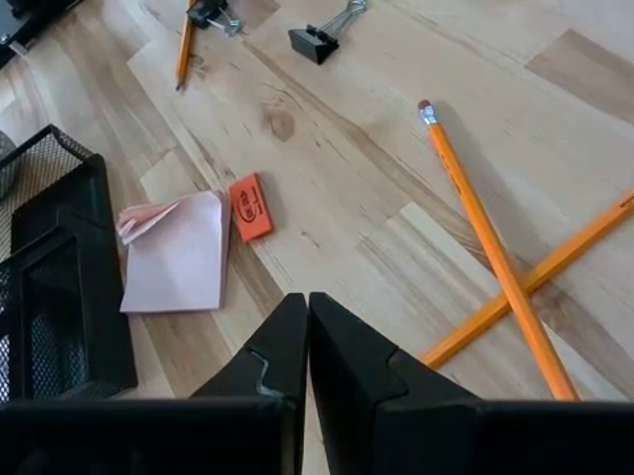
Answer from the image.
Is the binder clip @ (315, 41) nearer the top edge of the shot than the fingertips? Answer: Yes
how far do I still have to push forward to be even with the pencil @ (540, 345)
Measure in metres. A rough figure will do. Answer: 0.05 metres
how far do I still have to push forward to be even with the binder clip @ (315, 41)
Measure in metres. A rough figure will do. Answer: 0.23 metres
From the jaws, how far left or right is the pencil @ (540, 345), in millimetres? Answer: Right by 98 millimetres
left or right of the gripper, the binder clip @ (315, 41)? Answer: Right
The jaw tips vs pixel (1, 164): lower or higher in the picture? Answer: Lower
